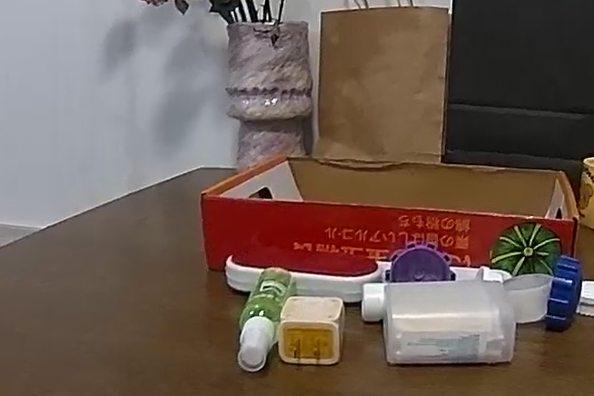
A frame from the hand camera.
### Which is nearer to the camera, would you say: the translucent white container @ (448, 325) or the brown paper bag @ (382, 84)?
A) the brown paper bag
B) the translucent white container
B

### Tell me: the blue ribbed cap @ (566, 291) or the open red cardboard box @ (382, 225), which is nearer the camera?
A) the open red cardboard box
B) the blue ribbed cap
B

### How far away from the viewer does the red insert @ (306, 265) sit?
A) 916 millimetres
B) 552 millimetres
B

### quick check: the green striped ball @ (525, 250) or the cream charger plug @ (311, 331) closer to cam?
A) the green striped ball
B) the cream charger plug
B

